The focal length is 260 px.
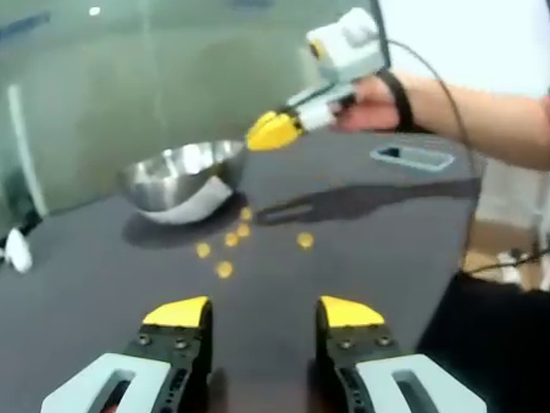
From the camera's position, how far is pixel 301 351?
0.16 metres

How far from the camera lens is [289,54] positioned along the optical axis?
2.903ft

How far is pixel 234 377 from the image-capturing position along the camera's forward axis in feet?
0.47

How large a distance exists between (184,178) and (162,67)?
0.54 m

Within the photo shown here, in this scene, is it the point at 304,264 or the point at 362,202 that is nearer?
the point at 304,264

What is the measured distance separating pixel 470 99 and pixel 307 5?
3.245ft

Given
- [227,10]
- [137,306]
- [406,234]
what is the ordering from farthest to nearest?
1. [227,10]
2. [406,234]
3. [137,306]

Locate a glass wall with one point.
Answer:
(111, 39)

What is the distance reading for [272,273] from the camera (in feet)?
0.80

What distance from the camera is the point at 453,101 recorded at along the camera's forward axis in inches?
9.42

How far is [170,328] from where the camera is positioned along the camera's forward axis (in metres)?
0.08

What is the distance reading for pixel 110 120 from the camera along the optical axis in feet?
1.86

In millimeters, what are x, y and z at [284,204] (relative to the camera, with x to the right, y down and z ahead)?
(14, -4, 381)

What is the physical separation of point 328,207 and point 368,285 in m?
0.16

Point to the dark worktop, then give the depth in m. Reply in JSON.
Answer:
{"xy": [379, 234], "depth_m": 0.266}

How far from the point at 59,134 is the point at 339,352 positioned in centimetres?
74.8

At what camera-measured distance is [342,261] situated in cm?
24.1

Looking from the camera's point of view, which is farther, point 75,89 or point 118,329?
point 75,89

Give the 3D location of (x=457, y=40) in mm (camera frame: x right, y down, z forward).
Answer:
(1057, -885, 954)
